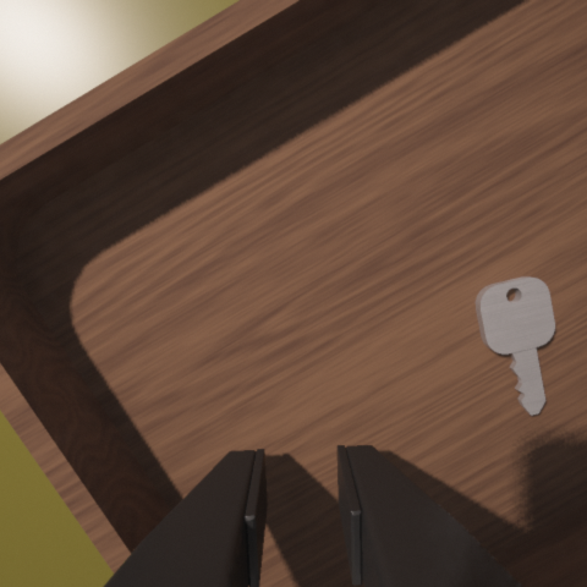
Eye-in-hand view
- how far left or right do the fingers have to go to be in line with the key
Give it in cm.
- 5.7 cm right
- What is the depth gap between the gripper fingertips and the tray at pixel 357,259, along the approach direction only, in cm?
- around 1.0 cm
- Robot, how far forward along the tool axis is the spot at pixel 223,152 from your fingertips, in cm?
- around 1.0 cm
